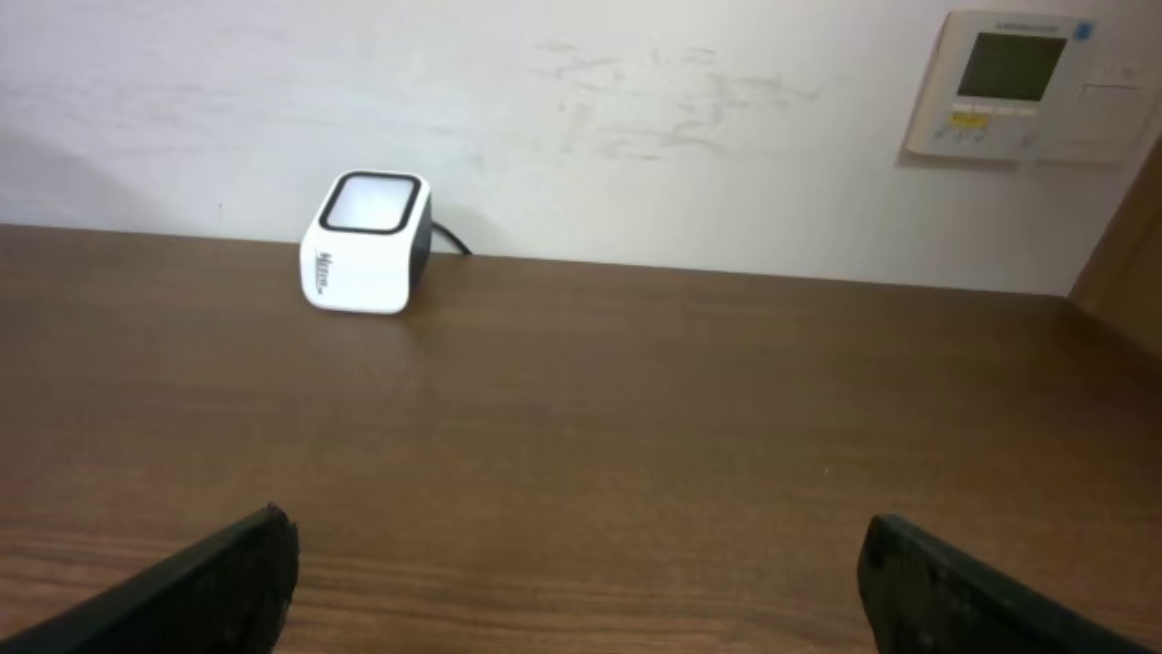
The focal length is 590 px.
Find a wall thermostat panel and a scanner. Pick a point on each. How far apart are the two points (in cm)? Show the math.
Wall thermostat panel: pixel (1019, 82), depth ≈ 55.2 cm
Scanner: pixel (367, 244), depth ≈ 47.7 cm
Difference in the image plane ≈ 61.1 cm
Depth difference = 55.2 - 47.7 = 7.5 cm
Straight-line distance = √(difference in the image plane² + depth difference²) = √(61.1² + 7.5²) = 61.6 cm
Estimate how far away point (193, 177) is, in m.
0.59
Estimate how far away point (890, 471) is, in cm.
37.5
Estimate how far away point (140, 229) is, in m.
0.62
